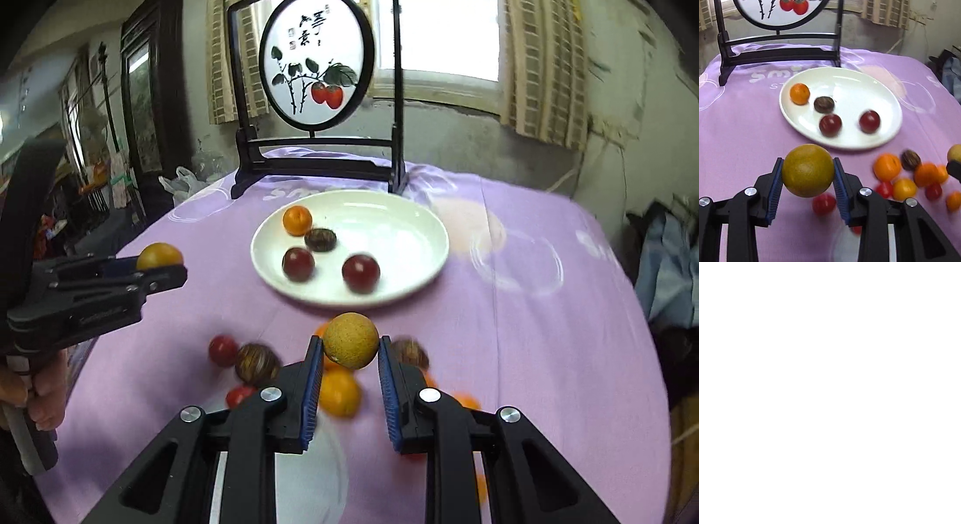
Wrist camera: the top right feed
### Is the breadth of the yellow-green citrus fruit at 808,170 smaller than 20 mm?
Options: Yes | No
No

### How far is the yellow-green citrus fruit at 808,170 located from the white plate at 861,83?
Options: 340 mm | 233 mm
340 mm

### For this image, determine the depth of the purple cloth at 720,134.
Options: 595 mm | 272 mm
272 mm

